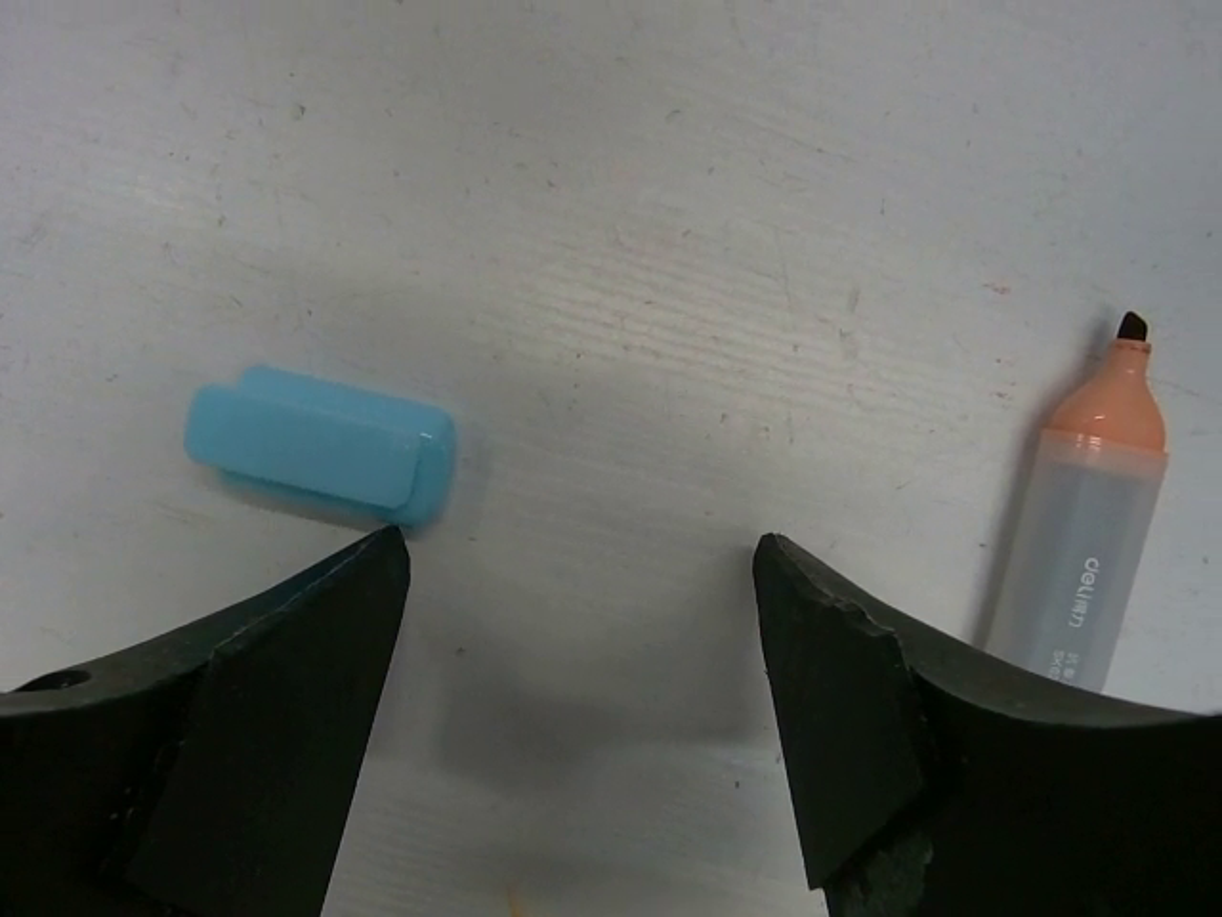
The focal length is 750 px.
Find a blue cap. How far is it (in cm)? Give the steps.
Location: (325, 444)
Edge pixels: (189, 412), (451, 474)
Apparent span = sqrt((451 - 189)^2 + (474 - 412)^2) = 269 px
True span ≈ 4.7 cm
Distance = focal length * true span / apparent span = 750 * 4.7 / 269 = 13.1 cm
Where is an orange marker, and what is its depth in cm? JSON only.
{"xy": [1100, 459], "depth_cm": 14.2}
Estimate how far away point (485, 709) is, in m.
0.155
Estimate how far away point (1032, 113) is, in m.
0.147
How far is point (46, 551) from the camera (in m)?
0.148
